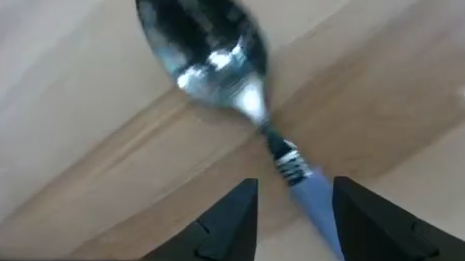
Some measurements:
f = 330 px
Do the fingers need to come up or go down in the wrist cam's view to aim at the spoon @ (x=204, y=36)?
up
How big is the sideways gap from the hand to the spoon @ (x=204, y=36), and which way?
left by 3.2 cm
